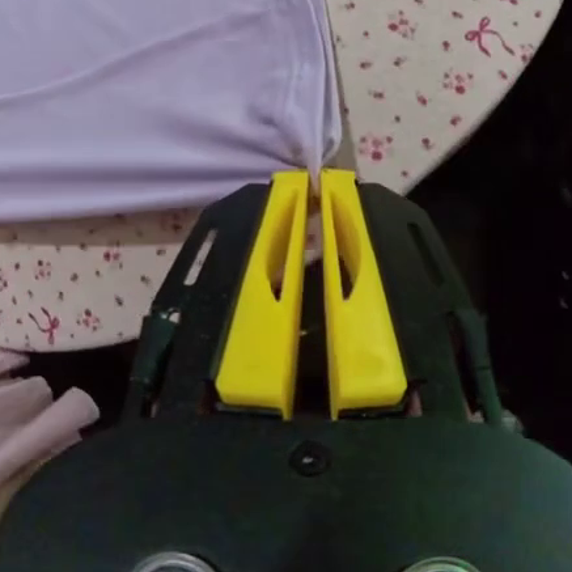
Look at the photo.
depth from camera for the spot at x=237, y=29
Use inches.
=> 9.8 in
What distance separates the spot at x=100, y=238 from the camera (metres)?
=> 0.304 m
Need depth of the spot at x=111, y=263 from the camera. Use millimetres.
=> 305 mm
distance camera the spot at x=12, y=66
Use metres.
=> 0.299 m
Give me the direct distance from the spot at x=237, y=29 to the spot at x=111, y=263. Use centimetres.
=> 23.0 cm
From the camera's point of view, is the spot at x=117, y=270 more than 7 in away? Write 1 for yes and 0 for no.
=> 1
